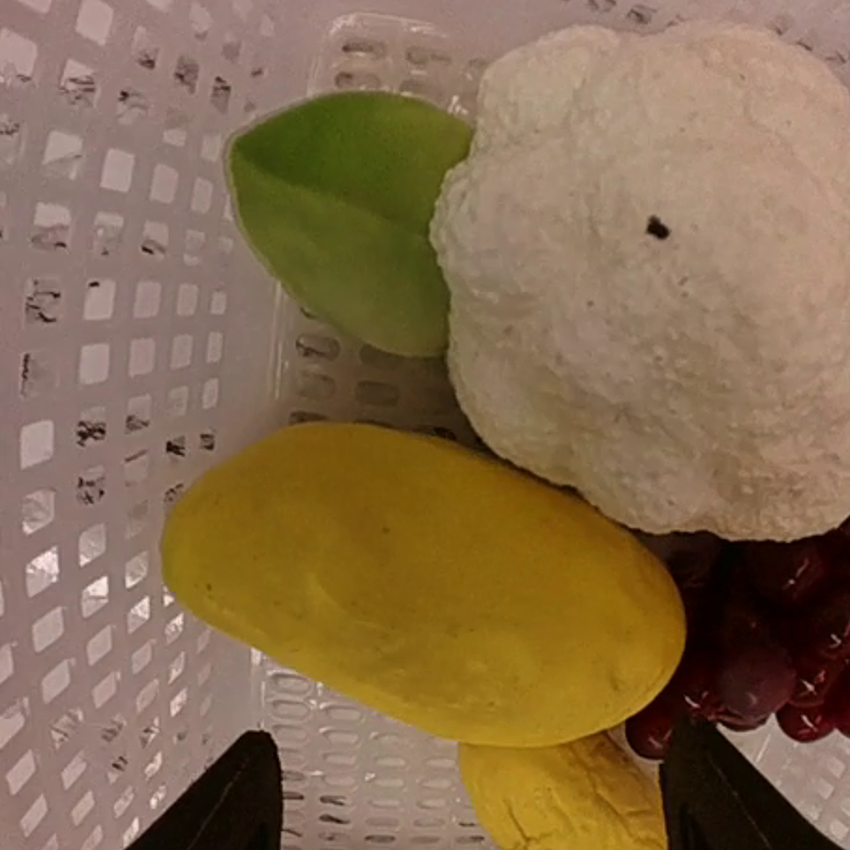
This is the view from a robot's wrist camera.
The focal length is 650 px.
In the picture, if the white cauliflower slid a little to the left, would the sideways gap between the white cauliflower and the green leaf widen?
No
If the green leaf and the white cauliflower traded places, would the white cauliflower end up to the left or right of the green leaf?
Left
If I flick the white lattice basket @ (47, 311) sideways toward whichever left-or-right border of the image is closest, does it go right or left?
Left
